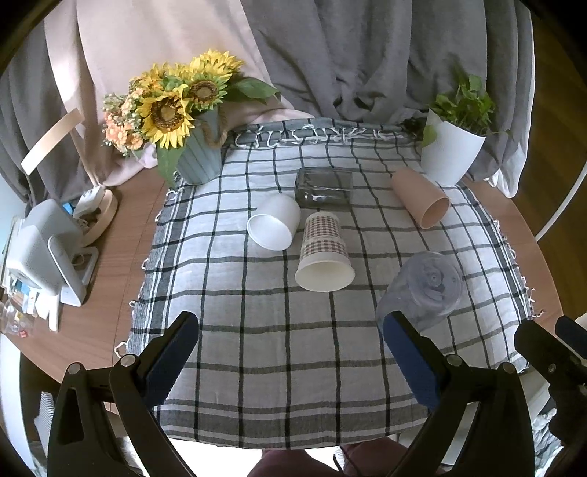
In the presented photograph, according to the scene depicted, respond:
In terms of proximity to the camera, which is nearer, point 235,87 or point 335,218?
point 335,218

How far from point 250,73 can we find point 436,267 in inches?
19.73

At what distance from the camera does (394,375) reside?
23.1 cm

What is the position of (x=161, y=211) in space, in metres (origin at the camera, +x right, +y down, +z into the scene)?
(-0.272, -0.080, 0.417)

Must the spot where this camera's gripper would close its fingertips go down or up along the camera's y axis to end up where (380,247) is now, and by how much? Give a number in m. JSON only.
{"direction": "up", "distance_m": 0.037}

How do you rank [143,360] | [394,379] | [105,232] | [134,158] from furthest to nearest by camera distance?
[134,158], [105,232], [394,379], [143,360]

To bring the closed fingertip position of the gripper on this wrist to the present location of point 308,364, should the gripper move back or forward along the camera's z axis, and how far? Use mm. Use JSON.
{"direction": "forward", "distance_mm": 121}

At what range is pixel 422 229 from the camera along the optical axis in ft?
1.162

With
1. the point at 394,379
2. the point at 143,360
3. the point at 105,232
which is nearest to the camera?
the point at 143,360

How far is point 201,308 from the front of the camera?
29.8 centimetres

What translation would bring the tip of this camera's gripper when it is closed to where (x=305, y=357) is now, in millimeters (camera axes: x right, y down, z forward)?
(19, 99, 126)

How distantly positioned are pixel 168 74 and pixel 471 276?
60.6 centimetres

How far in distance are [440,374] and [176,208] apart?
0.478 meters

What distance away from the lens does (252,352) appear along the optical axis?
0.262 meters

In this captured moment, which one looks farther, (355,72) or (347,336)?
(355,72)

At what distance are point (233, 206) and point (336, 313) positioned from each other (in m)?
0.265

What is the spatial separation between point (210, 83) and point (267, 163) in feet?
0.770

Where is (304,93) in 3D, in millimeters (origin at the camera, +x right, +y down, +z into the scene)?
(35, -397, 474)

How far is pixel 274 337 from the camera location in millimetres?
272

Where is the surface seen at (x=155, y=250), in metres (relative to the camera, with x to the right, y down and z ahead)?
(-0.248, 0.003, 0.359)

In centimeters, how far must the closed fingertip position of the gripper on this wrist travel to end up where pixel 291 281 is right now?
18.6

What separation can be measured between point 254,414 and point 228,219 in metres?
0.312

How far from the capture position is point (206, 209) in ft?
1.333

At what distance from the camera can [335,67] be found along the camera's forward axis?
36.9cm

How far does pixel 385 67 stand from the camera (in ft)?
1.057

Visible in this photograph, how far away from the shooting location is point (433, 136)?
32.9cm

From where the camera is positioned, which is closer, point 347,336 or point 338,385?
point 338,385
